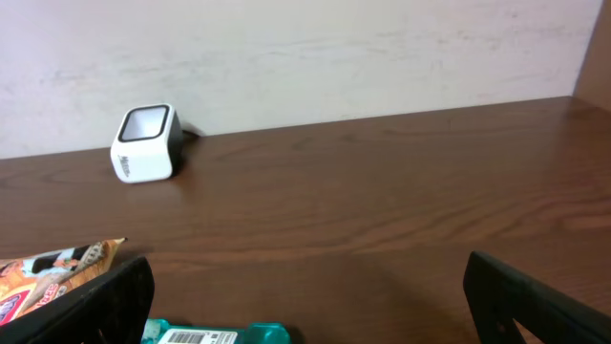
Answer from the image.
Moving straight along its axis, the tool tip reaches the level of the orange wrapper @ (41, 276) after 124mm.
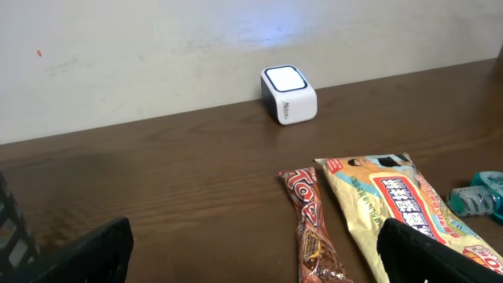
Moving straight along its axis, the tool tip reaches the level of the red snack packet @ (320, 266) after 90mm.
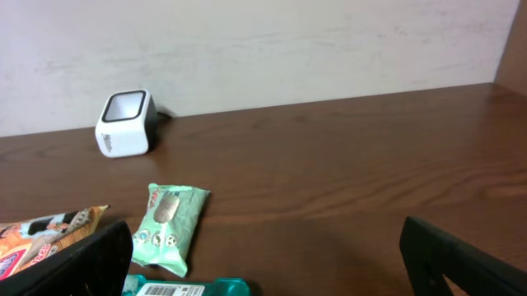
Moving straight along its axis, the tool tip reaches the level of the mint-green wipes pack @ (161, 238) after 139mm.
